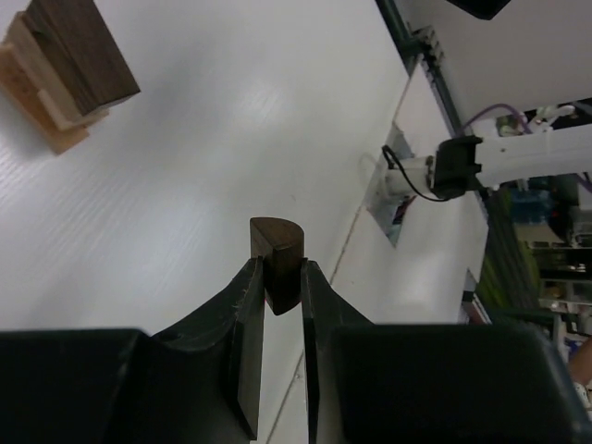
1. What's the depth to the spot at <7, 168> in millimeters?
254 mm
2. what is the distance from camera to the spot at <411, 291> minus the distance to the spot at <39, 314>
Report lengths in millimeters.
451 mm
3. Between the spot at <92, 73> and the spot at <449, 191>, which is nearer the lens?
the spot at <92, 73>
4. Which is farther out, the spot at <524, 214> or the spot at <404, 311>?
the spot at <524, 214>
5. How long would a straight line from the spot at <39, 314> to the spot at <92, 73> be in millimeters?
180 mm
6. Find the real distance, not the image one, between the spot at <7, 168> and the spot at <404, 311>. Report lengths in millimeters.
633 mm
